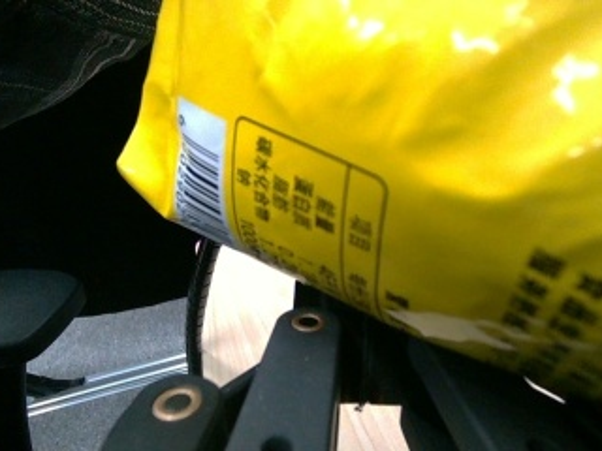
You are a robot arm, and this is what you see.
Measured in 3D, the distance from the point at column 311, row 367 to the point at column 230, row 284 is 30.0 centimeters.
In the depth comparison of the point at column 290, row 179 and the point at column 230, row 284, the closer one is the point at column 290, row 179.
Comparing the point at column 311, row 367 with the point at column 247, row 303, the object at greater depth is the point at column 247, row 303.
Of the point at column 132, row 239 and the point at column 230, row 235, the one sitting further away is the point at column 132, row 239.
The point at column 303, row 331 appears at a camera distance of 7.3 centimeters.
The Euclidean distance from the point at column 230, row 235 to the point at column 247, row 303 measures 26.2 centimeters.
